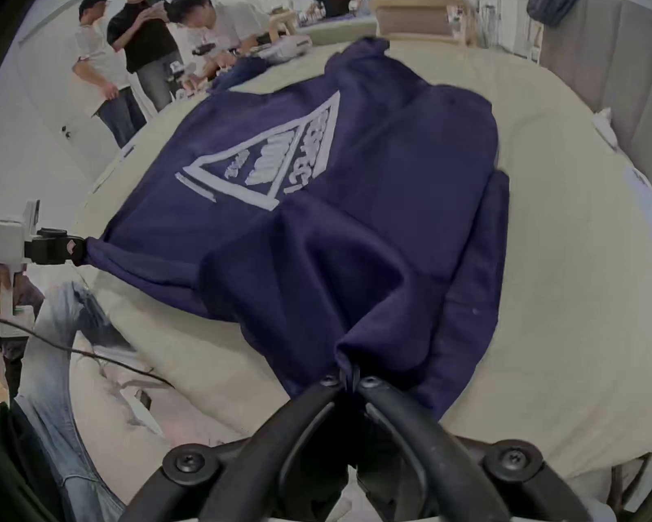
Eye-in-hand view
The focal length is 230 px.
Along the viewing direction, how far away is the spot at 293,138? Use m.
The depth is 0.263 m.

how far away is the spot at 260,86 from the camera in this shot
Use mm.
The camera is 490 mm from the spot at 260,86.

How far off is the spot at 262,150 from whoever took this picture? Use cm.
Estimated at 26.3 cm.

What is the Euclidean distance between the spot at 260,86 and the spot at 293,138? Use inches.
Roughly 16.0 in.

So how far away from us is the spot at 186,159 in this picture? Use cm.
The depth is 30.2 cm.

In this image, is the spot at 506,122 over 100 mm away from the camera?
Yes.

